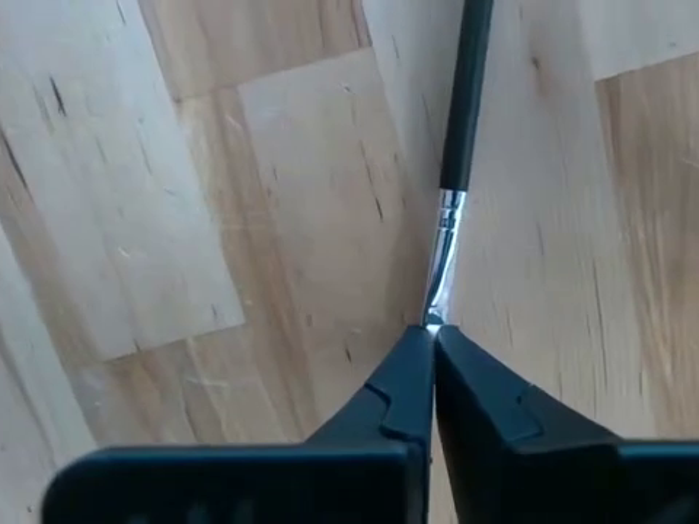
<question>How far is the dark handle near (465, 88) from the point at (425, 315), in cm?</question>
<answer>It comes to 4 cm.</answer>
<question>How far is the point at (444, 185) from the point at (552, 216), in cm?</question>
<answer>It comes to 2 cm.</answer>
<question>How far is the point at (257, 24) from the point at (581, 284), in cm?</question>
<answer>It comes to 8 cm.</answer>
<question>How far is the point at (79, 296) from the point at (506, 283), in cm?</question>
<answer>It comes to 8 cm.</answer>
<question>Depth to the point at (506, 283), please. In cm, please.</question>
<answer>I'd estimate 9 cm.</answer>
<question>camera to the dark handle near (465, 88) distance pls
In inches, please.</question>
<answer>It's 3 in away.</answer>
